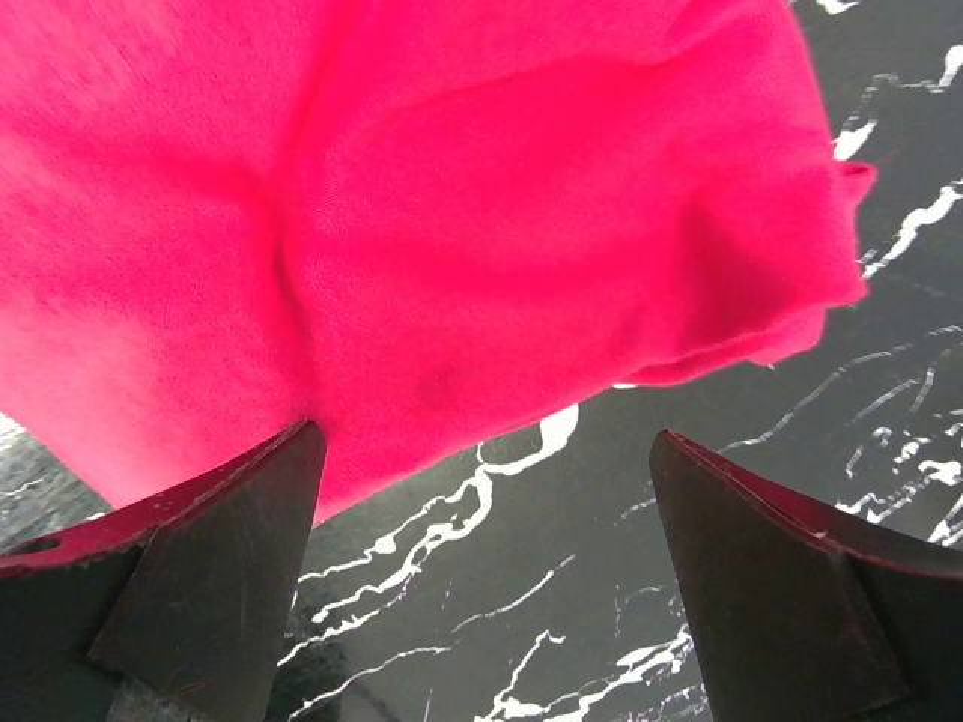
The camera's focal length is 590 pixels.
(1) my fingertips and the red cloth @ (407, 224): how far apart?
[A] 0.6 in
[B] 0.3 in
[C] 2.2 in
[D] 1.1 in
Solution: C
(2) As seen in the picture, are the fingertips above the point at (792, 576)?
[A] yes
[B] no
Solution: A
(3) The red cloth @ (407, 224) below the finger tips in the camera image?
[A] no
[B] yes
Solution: A
